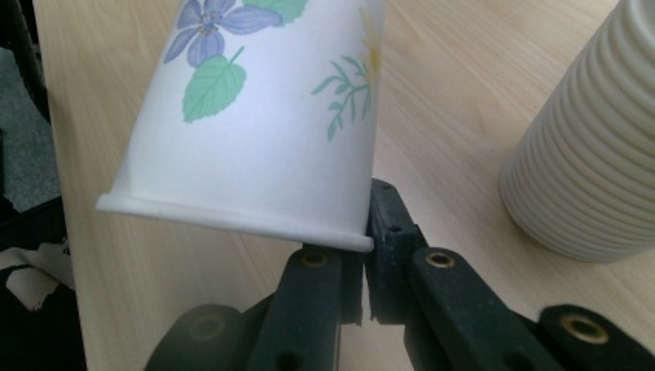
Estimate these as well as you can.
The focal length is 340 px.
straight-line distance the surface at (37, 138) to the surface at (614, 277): 64.3 inches
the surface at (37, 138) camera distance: 48.6 inches
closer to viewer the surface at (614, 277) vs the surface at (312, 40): the surface at (312, 40)
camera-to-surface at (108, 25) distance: 11.2 inches
